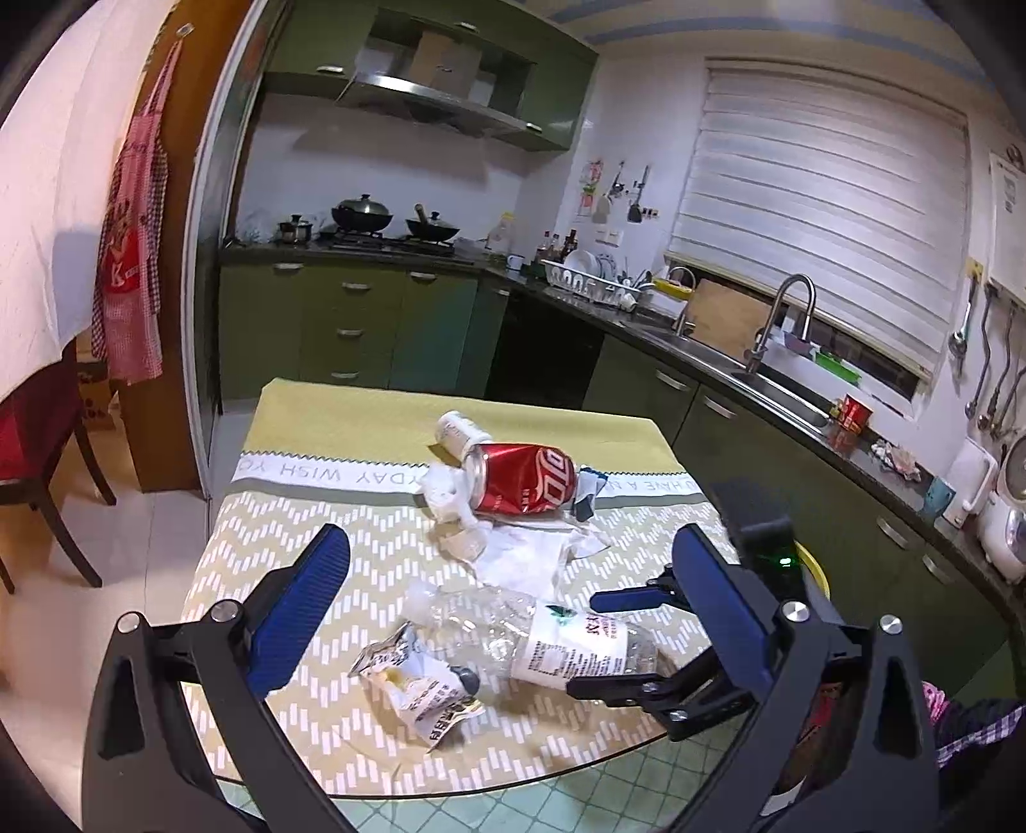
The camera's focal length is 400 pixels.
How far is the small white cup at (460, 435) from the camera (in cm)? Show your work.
Actual size: about 4.7 cm
Endpoints: (448, 452), (472, 421)
Size in the image = sqrt((472 - 448)^2 + (452 - 421)^2) = 39 px
Distance = focal length * actual size / size in the image = 400 * 4.7 / 39 = 48.2 cm
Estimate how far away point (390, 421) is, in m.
0.498
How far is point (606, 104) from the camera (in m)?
1.755
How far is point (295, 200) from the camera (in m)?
1.619
